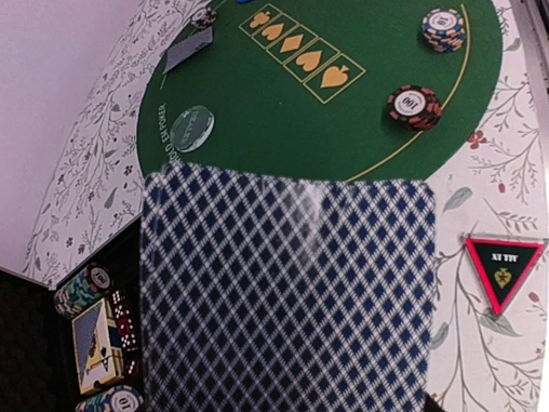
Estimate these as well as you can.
Which object has the greater depth, the spot at pixel column 265, row 204 or the spot at pixel column 447, row 306? Reply in plain English. -> the spot at pixel column 447, row 306
Depth estimate for the spot at pixel column 126, row 55, please. Reply in plain English. -> Estimated at 62.4 cm.
From the camera, how far is the spot at pixel column 520, row 193? Reply in plain English. -> Approximately 23.8 cm.
which is nearer, the spot at pixel column 318, row 326 or the spot at pixel column 80, row 129
Reply in plain English. -> Looks like the spot at pixel column 318, row 326.
Distance of the spot at pixel column 320, row 67 from the lens? Reply in plain English. -> That's 37.6 cm.
